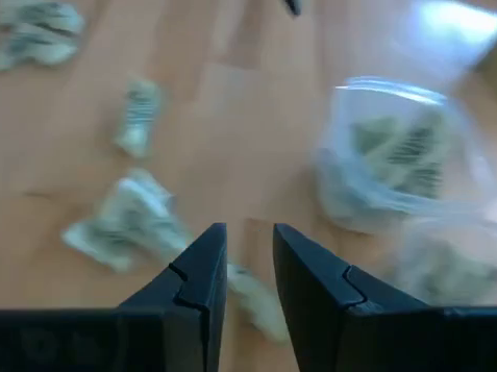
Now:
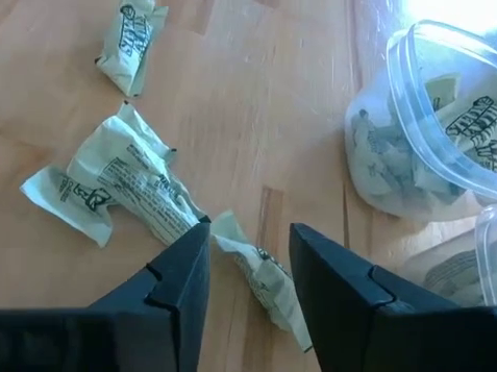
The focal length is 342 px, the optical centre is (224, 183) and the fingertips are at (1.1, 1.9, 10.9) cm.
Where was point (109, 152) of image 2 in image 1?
[124, 205]
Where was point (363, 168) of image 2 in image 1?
[329, 195]
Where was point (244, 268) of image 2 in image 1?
[229, 282]
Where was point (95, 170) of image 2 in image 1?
[115, 219]
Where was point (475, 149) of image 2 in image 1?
[413, 172]
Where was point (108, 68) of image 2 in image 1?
[121, 141]
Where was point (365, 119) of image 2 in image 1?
[329, 154]
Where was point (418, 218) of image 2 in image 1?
[381, 233]
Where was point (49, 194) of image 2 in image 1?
[84, 238]
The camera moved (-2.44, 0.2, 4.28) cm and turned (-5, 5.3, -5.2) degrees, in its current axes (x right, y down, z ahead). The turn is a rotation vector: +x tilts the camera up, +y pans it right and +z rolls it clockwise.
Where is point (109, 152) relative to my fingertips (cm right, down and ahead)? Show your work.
In image 1: (124, 205)
Lens distortion: small
Without the rotation = (124, 205) rotated by (5, -5.3, 5.2) degrees = (88, 164)
Disparity in x = 88 - 109 = -21 px
Pixels from centre = 88 - 224 = -136 px
Depth = (focal length * move right - pixels from centre * move ahead) / disparity = (342 * (-2.44) - (-136) * 4.28) / (-21) = (-834.48 - (-582.08)) / (-21) = -252.4 / (-21) = 12.0 cm
Right of the camera = (x - centre x) * depth / focal length = (109 - 224) * 12.0 / 342 = -4.0 cm
Down from the camera = (y - centre y) * depth / focal length = (152 - 183) * 12.0 / 342 = -1.1 cm
From the fingertips = (right, down, depth) - fingertips = (-4.0, -1.1, 12.0) - (1.1, 1.9, 10.9) = (-5.1, -3.0, 1.1) cm
Would the fingertips close on that exact spot? no
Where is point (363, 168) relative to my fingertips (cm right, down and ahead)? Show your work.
In image 1: (329, 195)
Lens distortion: small
Without the rotation = (329, 195) rotated by (5, -5.3, 5.2) degrees = (295, 173)
Disparity in x = 295 - 363 = -68 px
Pixels from centre = 295 - 224 = 71 px
Depth = (focal length * move right - pixels from centre * move ahead) / disparity = (342 * (-2.44) - 71 * 4.28) / (-68) = (-834.48 - 303.88) / (-68) = -1138.36 / (-68) = 16.7 cm
Right of the camera = (x - centre x) * depth / focal length = (363 - 224) * 16.7 / 342 = 6.8 cm
Down from the camera = (y - centre y) * depth / focal length = (168 - 183) * 16.7 / 342 = -0.7 cm
From the fingertips = (right, down, depth) - fingertips = (6.8, -0.7, 16.7) - (1.1, 1.9, 10.9) = (5.7, -2.6, 5.8) cm
Would the fingertips close on that exact spot? no
